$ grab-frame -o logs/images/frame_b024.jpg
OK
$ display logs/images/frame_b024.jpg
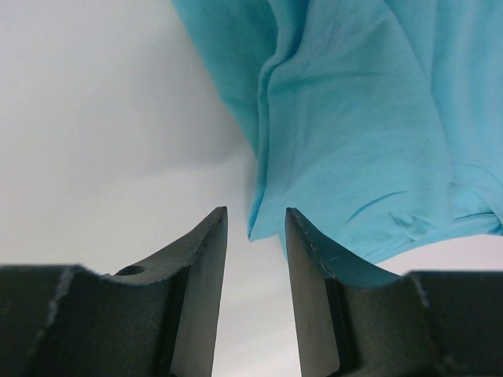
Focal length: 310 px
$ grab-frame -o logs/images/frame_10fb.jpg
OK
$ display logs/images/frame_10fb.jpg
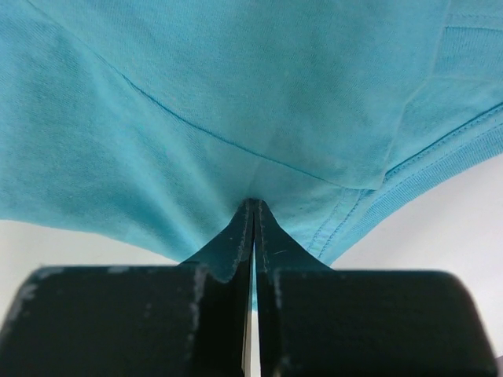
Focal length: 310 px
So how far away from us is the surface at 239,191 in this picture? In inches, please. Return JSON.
{"estimate_in": 5.7}
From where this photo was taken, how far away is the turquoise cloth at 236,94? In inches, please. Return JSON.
{"estimate_in": 4.5}
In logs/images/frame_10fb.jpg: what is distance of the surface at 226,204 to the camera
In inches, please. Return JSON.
{"estimate_in": 5.9}
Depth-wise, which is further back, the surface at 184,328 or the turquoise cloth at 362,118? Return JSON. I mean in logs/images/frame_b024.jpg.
{"estimate": "turquoise cloth at 362,118"}
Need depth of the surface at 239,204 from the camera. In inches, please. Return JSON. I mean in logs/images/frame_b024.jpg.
{"estimate_in": 8.1}
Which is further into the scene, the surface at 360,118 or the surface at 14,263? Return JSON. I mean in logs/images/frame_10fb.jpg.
{"estimate": "surface at 14,263"}
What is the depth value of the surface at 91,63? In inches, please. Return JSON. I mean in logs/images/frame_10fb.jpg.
{"estimate_in": 4.3}
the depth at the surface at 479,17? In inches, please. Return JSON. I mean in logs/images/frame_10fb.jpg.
{"estimate_in": 3.8}
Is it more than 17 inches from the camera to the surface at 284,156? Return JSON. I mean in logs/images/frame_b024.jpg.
{"estimate": false}
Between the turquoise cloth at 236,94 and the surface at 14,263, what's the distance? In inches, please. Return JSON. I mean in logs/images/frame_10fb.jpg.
{"estimate_in": 6.8}
